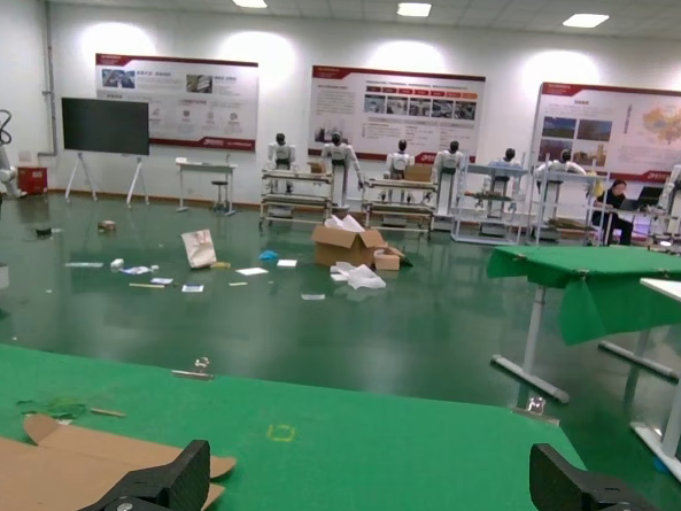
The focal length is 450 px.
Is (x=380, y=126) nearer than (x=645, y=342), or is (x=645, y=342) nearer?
(x=645, y=342)

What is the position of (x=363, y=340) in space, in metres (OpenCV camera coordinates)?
(0.152, 0.561, 2.969)

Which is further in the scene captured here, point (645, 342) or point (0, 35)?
point (0, 35)

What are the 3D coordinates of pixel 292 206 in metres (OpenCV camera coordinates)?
(-0.757, -0.775, 7.113)

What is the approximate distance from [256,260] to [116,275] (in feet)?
4.362

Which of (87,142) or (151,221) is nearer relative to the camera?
(151,221)

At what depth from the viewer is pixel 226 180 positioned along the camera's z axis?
7533 mm

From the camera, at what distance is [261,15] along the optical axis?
7207mm

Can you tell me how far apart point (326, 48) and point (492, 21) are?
2551 millimetres

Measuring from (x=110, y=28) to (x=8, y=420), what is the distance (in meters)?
8.411

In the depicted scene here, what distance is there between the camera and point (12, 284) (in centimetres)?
348.9

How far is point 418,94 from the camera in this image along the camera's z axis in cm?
722.6

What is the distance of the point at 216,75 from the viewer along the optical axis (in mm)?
7352

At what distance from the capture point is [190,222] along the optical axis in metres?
6.299

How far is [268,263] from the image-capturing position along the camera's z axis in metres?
4.615

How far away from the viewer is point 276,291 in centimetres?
379.2

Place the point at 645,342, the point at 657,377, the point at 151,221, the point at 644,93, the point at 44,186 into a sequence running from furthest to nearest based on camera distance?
the point at 44,186 > the point at 644,93 > the point at 151,221 > the point at 645,342 > the point at 657,377

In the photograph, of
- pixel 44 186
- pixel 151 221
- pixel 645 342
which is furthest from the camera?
pixel 44 186

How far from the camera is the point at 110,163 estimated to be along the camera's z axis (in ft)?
25.247

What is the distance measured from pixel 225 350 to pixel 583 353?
2.325 m

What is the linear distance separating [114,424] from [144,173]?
309.08 inches

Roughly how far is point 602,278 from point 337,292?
7.303ft

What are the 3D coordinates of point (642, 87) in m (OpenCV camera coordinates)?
(4.680, -2.599, 6.895)
